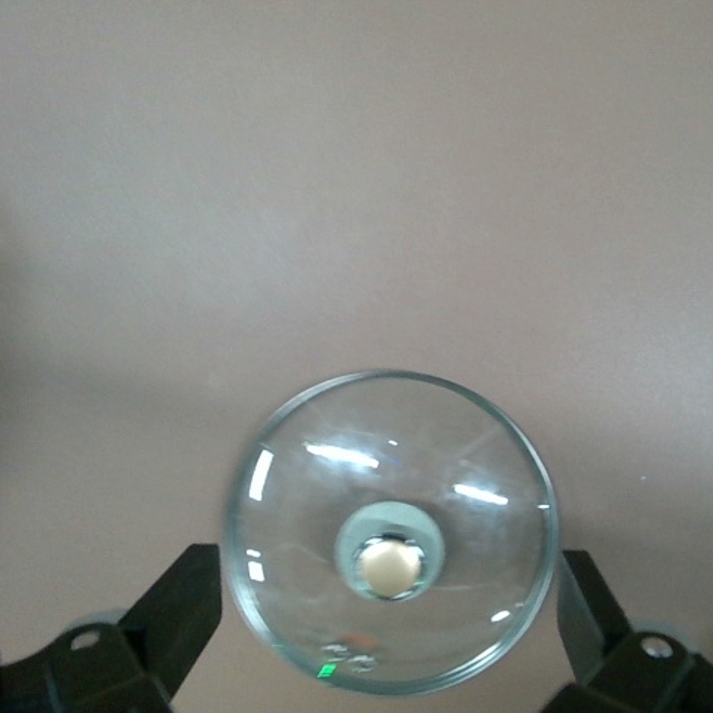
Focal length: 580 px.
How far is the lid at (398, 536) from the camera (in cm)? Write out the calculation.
True size ≈ 24.0 cm
Opposite edges: (241, 465), (540, 601)
Size in the image = √((540 − 241)² + (601 − 465)²) = 328 px
Depth = focal length × true size ÷ size in the image = 580 × 24.0 ÷ 328 = 42.4 cm
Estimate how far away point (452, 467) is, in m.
0.417
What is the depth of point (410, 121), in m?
0.409
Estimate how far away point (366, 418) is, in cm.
41.4
